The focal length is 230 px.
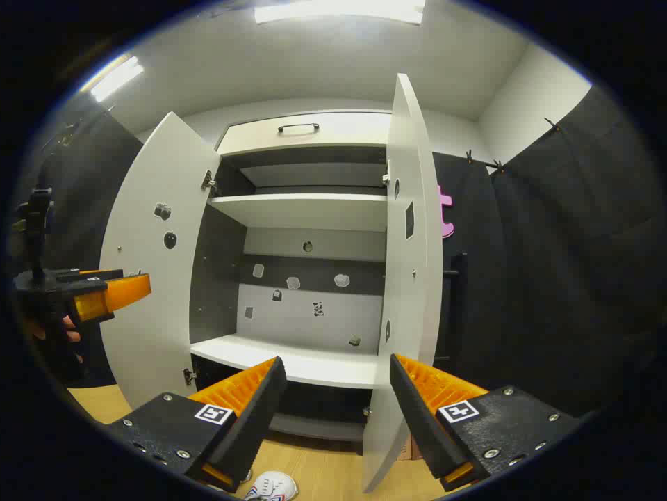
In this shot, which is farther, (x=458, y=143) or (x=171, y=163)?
(x=458, y=143)

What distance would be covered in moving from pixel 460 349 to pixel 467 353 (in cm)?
3.4

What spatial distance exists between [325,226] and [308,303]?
234 mm

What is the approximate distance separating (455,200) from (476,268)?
26.3cm

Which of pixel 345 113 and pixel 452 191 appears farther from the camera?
pixel 452 191

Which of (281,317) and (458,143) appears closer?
(281,317)

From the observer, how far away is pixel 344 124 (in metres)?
0.486

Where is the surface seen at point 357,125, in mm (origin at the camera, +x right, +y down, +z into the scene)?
(60, -362, 481)

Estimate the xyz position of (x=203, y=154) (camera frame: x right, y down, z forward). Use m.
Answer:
(-0.300, -0.253, 0.400)

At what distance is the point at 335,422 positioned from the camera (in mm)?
390

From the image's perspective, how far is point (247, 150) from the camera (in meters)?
0.498

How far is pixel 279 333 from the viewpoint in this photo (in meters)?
0.543

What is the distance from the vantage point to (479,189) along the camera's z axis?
642 millimetres

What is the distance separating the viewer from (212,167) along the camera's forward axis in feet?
1.485

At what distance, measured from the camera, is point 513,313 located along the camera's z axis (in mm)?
507

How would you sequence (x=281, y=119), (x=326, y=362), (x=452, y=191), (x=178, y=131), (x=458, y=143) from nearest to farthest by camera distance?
(x=178, y=131) → (x=326, y=362) → (x=281, y=119) → (x=452, y=191) → (x=458, y=143)

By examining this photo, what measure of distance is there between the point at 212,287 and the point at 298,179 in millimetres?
438

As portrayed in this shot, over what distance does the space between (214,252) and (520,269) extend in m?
0.922

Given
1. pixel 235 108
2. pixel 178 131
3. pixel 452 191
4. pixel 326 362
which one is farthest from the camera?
pixel 235 108

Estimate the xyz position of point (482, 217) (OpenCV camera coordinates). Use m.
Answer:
(0.495, -0.128, 0.610)

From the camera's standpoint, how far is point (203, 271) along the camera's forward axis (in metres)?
0.442

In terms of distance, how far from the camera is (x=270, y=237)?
62.2 cm

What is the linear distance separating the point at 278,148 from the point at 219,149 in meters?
0.191
